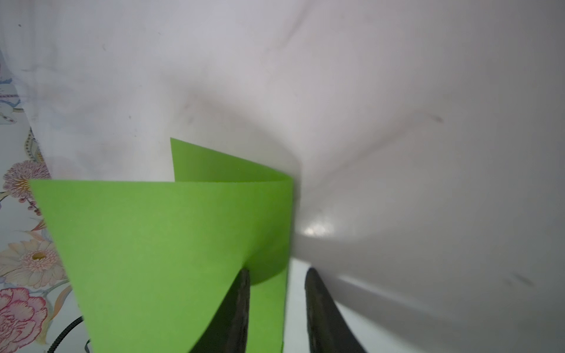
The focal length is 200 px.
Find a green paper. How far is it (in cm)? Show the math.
Location: (156, 244)
Endpoints: (56, 246), (288, 246)
Span in pixels = 288 - 56 = 232 px
Real span ≈ 10.5 cm
Distance = focal length * real span / span in pixels = 200 * 10.5 / 232 = 9.1 cm
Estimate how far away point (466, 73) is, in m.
0.049
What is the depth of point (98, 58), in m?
0.160
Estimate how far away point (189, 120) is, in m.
0.114
